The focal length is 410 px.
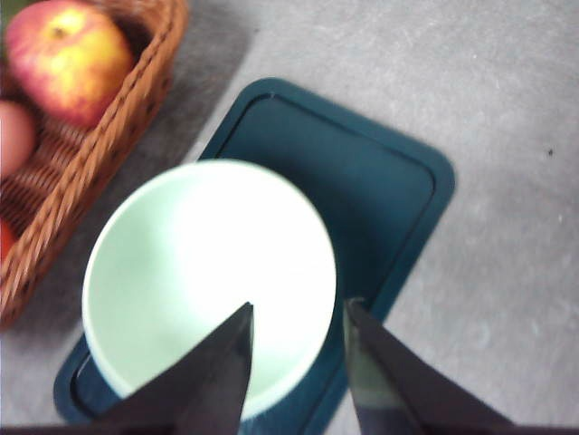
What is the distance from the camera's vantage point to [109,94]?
0.254m

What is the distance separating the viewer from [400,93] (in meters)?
0.283

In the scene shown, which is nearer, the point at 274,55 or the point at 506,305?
the point at 506,305

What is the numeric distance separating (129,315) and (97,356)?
29 millimetres

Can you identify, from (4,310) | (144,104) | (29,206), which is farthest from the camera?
(29,206)

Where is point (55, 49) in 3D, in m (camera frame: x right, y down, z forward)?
(-0.138, -0.095, 0.234)

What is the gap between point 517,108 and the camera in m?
0.270

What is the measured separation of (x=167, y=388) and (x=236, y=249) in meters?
0.182

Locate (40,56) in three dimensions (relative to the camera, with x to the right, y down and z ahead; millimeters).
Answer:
(-147, -91, 234)

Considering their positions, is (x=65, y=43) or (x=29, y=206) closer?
(x=65, y=43)

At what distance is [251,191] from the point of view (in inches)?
8.84

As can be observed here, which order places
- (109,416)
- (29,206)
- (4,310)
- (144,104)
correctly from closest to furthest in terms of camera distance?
(109,416) < (4,310) < (144,104) < (29,206)

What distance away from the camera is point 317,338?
19.7cm

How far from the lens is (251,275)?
26.0cm

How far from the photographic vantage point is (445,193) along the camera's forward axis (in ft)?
0.841

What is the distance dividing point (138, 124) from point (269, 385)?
0.191m

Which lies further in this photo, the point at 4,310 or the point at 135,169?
the point at 135,169

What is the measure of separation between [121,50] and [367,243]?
0.196 meters

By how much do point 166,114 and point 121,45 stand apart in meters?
0.057

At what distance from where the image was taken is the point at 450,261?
0.254 metres

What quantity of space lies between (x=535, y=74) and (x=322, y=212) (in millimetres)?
169

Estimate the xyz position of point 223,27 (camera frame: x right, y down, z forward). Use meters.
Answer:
(-0.056, -0.144, 0.314)

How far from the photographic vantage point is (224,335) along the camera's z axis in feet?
0.332
